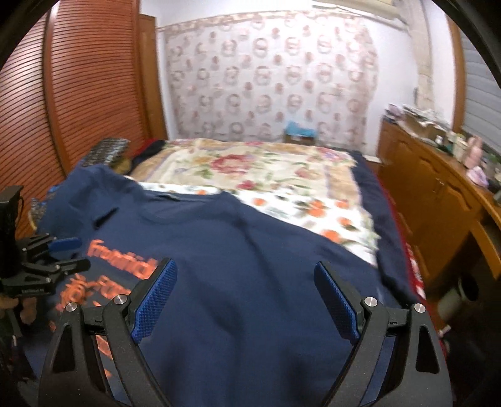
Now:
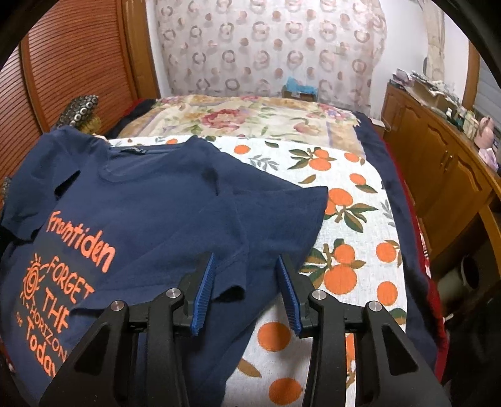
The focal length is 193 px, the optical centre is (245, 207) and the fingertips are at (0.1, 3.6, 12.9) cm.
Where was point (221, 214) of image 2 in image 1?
[251, 253]
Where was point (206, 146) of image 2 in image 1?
[234, 201]
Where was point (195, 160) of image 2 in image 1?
[227, 211]
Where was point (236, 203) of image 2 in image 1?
[262, 245]
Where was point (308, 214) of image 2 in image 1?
[317, 252]
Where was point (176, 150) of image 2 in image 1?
[209, 201]
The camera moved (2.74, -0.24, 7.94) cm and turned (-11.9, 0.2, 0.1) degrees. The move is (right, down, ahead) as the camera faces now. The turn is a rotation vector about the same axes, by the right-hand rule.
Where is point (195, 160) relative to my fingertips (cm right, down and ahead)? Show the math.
Match in image 1: (227, 211)
Lens distortion: small
Corrected for the turn = (227, 211) rotated by (11.9, -0.2, -0.1) degrees = (226, 171)
Parallax in x = 226 - 195 = 31 px
Pixels from centre = 226 - 245 = -19 px
Depth = (focal length * move right - pixels from centre * move ahead) / parallax = (193 * 2.74 - (-19) * 7.94) / 31 = (528.82 - (-150.86)) / 31 = 679.68 / 31 = 21.9 cm
Right of the camera ≈ -5.9 cm
Down from the camera ≈ -5.6 cm
From the fingertips = (right, down, depth) - fingertips = (-5.9, -5.6, 21.9) - (0.1, 3.6, 12.9) = (-6.0, -9.2, 9.0) cm
Between the fingers? no
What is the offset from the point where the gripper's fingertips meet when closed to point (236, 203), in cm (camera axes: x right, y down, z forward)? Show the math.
Match in image 1: (262, 245)
Lens distortion: small
Corrected for the turn = (262, 245) rotated by (11.9, -0.2, -0.1) degrees = (261, 204)
Parallax in x = 261 - 236 = 25 px
Pixels from centre = 261 - 245 = 16 px
Depth = (focal length * move right - pixels from centre * move ahead) / parallax = (193 * 2.74 - 16 * 7.94) / 25 = (528.82 - 127.04) / 25 = 401.78 / 25 = 16.1 cm
Right of the camera = (x - centre x) * depth / focal length = (236 - 245) * 16.1 / 193 = -0.8 cm
Down from the camera = (y - centre y) * depth / focal length = (203 - 207) * 16.1 / 193 = -0.3 cm
From the fingertips = (right, down, depth) - fingertips = (-0.8, -0.3, 16.1) - (0.1, 3.6, 12.9) = (-0.9, -3.9, 3.2) cm
Between the fingers? no
